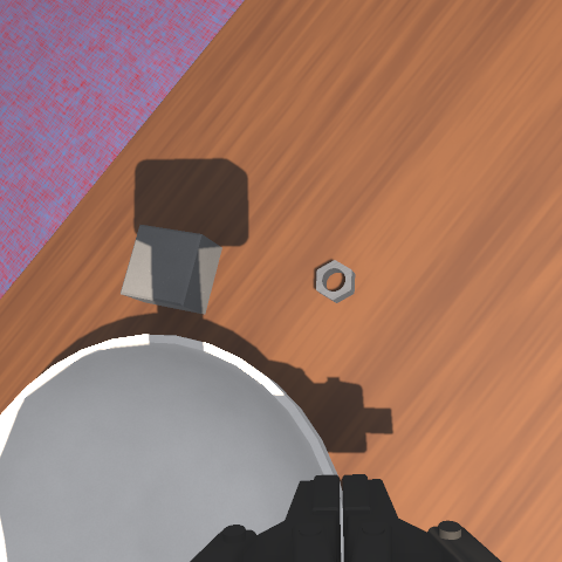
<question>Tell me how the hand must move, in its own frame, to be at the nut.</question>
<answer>Left by 0.1 inches, up by 2.2 inches, forward by 4.6 inches</answer>
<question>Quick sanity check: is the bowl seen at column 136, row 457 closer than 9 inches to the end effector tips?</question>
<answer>Yes</answer>
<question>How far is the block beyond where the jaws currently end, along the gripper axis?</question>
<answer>4.4 inches</answer>
